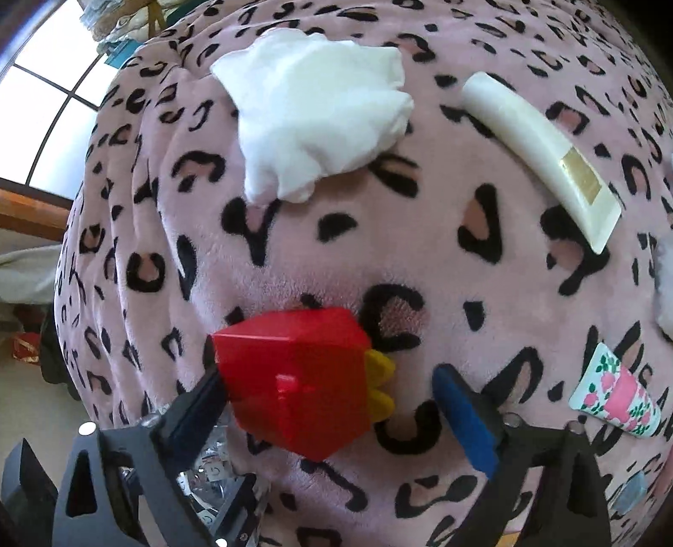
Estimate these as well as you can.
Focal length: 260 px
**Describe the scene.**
A gripper reaches over a soft pink blanket with a black animal print, close to a red plastic object with yellow parts. A crumpled white tissue, a white tube and a small floral tube also lie on the blanket. A window with dark bars is in the upper left.

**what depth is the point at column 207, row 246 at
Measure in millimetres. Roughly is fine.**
About 131 mm

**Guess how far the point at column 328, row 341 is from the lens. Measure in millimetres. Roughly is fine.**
About 80 mm

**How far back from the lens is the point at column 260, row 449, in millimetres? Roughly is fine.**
About 121 mm

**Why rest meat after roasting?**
Resting lets the juices settle, so less runs out when the meat is cut.

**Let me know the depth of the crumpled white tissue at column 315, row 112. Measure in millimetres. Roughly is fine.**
About 81 mm

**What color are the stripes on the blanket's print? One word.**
Spots

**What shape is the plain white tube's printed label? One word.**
Rectangular

